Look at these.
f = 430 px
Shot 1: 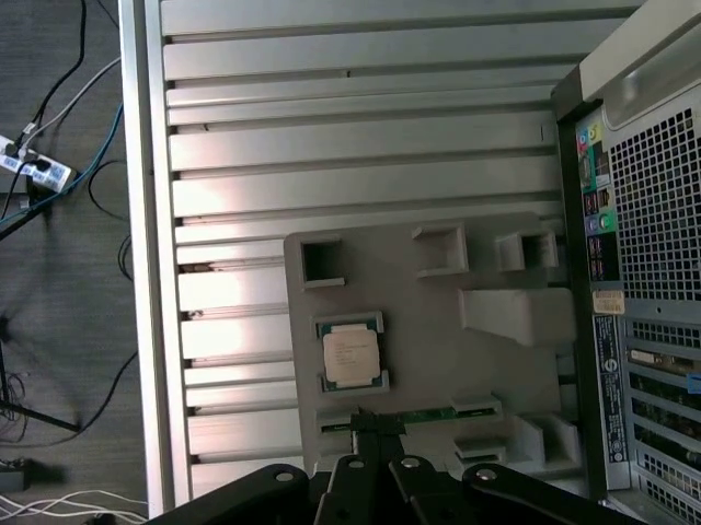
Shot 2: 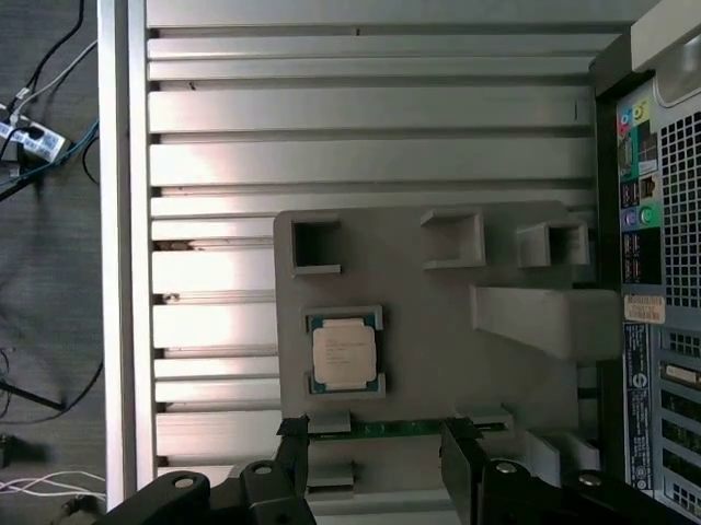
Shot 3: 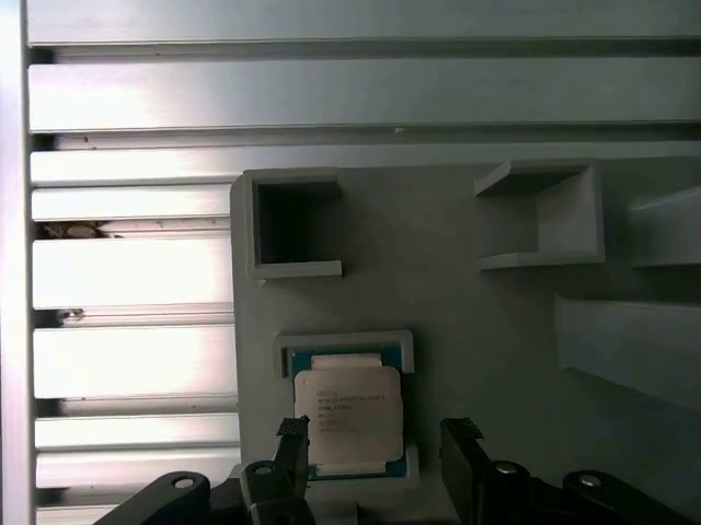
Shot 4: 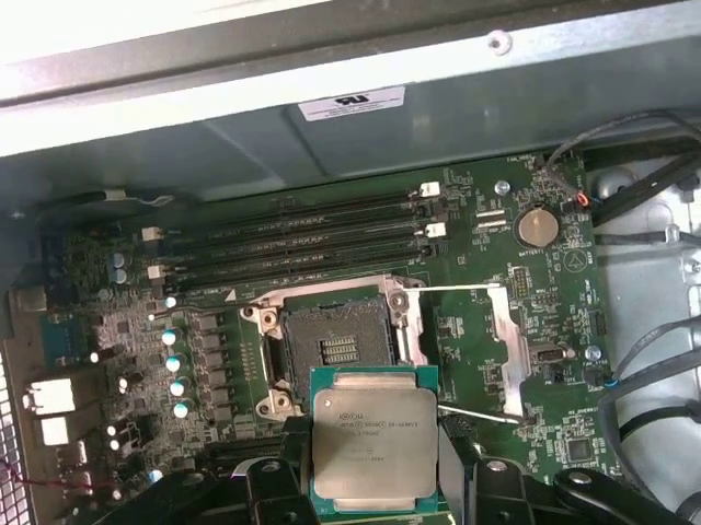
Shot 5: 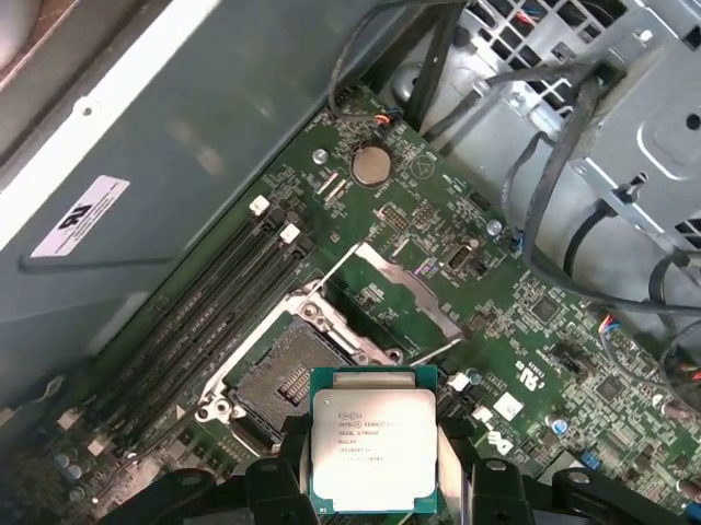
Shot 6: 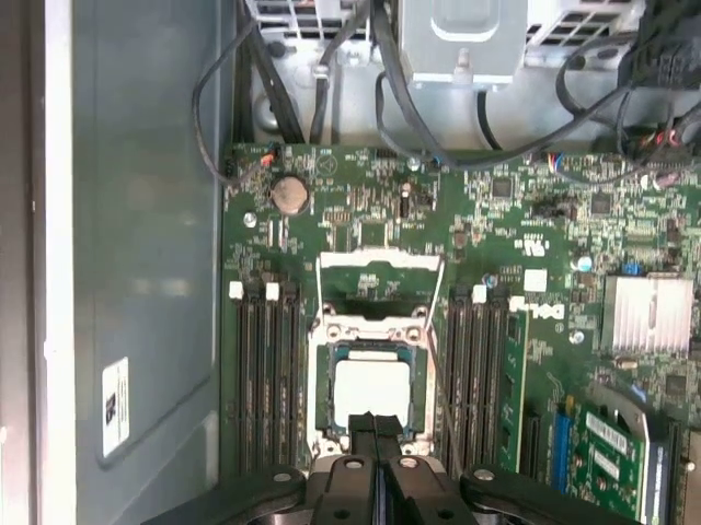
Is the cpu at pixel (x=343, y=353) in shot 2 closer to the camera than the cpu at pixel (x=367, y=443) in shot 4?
No

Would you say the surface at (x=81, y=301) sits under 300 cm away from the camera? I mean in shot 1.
Yes

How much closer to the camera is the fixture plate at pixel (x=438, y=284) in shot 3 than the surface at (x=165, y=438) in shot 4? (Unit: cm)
6.2 cm

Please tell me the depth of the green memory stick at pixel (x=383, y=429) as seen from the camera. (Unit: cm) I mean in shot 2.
~30.2 cm

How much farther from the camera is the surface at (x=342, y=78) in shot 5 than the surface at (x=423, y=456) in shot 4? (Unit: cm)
8.0 cm

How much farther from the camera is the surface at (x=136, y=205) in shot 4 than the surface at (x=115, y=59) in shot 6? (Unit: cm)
7.8 cm

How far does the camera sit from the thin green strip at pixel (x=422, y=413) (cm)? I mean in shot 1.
~35.0 cm

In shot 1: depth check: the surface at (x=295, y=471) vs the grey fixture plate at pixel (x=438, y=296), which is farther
The grey fixture plate at pixel (x=438, y=296)

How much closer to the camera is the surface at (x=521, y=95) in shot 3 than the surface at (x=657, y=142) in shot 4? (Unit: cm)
4.3 cm

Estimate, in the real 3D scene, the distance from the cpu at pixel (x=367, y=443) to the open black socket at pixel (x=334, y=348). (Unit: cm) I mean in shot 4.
~9.7 cm

